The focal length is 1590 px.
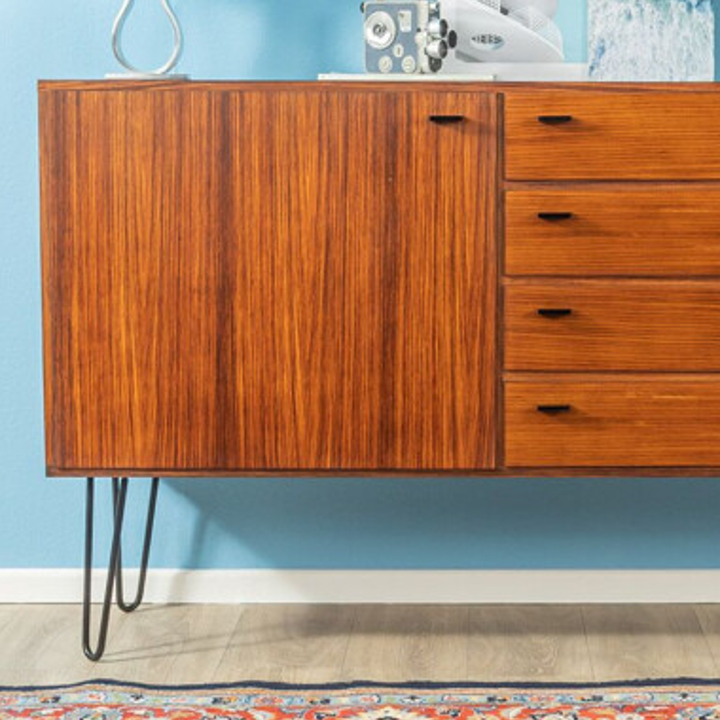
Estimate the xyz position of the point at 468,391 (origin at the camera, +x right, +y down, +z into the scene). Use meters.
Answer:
(0.19, 0.06, 2.83)

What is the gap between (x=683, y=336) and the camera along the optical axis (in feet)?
9.09

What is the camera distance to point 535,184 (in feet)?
9.09

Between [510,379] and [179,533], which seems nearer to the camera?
[510,379]

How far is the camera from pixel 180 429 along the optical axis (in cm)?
290

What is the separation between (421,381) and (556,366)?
0.79 ft

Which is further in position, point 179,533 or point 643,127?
point 179,533

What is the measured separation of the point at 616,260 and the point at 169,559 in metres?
1.18

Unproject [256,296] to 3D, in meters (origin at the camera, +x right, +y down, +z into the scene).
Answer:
(-0.18, -0.11, 2.84)

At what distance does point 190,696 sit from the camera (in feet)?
9.26

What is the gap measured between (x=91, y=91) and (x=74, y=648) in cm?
106

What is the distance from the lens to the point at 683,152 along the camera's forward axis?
272 cm

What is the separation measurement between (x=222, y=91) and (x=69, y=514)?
1036 millimetres

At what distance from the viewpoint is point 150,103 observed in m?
2.81

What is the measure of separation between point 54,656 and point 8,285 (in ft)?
2.49

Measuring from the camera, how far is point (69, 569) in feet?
11.1

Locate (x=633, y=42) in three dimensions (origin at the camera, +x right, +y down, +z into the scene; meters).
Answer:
(0.54, -0.63, 3.09)

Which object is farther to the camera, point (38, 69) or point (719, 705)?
point (38, 69)

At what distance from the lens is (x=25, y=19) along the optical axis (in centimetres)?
323

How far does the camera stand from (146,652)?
307 cm

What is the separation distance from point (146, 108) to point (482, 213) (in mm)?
617
